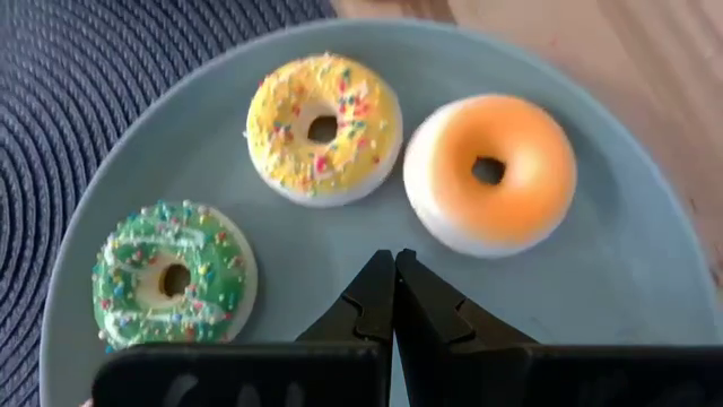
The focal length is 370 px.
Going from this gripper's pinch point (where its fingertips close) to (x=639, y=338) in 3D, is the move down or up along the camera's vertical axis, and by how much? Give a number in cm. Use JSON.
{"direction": "down", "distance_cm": 2.1}

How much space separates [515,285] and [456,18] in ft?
0.323

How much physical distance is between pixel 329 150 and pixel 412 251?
41mm

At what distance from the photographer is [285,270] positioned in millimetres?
124

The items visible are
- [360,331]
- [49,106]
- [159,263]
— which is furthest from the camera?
[49,106]

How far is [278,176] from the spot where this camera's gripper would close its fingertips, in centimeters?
4.5

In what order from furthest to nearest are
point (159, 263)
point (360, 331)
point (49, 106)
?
point (49, 106)
point (159, 263)
point (360, 331)

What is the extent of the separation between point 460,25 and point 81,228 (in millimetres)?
154

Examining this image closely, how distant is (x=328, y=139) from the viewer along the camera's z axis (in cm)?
11.8

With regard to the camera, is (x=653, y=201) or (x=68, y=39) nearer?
(x=653, y=201)

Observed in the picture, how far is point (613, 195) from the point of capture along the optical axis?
117mm

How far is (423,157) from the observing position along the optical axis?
105 mm

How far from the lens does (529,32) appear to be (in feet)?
0.436

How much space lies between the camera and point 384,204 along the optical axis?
12.4 centimetres

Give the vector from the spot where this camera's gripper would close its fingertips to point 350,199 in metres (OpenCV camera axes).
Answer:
(-0.014, -0.021, 0.005)

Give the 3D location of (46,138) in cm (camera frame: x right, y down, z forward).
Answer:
(-12.5, -2.7, 14.3)

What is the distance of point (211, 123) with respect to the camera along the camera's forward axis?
0.130 meters

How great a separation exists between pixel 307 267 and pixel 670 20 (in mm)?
154

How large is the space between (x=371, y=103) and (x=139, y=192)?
0.088 metres

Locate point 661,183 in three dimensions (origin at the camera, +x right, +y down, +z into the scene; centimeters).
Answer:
(9.3, -0.7, 11.3)

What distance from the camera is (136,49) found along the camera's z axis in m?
0.147

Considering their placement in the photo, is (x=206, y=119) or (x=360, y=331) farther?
(x=206, y=119)

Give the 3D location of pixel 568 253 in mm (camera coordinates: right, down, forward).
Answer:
(64, 15, 114)

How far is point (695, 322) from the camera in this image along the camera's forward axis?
109mm

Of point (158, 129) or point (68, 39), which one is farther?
point (68, 39)

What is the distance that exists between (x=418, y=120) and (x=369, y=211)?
0.115 feet

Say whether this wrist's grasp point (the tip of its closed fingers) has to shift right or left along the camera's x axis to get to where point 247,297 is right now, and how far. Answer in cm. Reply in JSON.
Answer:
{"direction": "left", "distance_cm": 4.6}
